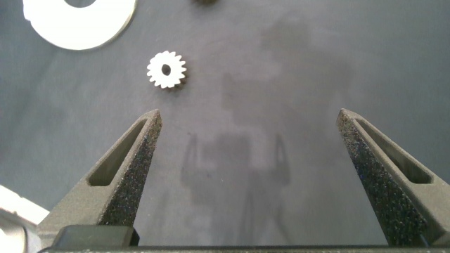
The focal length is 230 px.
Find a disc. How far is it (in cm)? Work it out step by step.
Location: (105, 25)
Endpoints: (31, 25), (126, 25)
Apparent size = 126 - 31 = 95 px
Physical size ≈ 11.7 cm
Depth = focal length × physical size / apparent size = 230 × 11.7 / 95 = 28.3 cm
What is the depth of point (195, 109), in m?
0.287
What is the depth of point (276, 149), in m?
0.284
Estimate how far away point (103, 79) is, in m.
0.290
